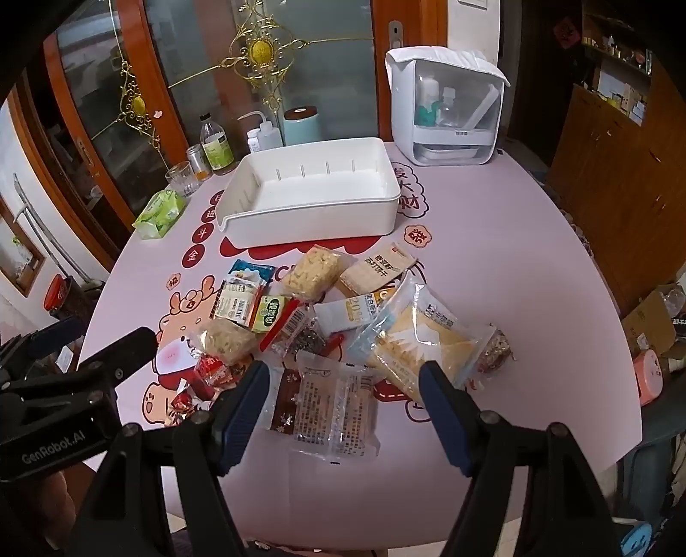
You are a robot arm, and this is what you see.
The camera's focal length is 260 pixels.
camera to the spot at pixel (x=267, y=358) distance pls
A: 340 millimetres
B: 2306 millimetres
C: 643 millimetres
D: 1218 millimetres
A
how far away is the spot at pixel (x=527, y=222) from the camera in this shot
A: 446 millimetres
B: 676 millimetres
A
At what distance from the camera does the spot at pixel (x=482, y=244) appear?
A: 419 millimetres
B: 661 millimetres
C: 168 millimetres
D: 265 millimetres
A
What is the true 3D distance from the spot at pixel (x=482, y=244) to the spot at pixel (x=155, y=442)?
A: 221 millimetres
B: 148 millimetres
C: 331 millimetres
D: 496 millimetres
D
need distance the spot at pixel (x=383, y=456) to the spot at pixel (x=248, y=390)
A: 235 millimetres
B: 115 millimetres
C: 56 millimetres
A
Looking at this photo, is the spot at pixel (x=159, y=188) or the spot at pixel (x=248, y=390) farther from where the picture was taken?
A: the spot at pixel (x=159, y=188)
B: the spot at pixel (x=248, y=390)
A
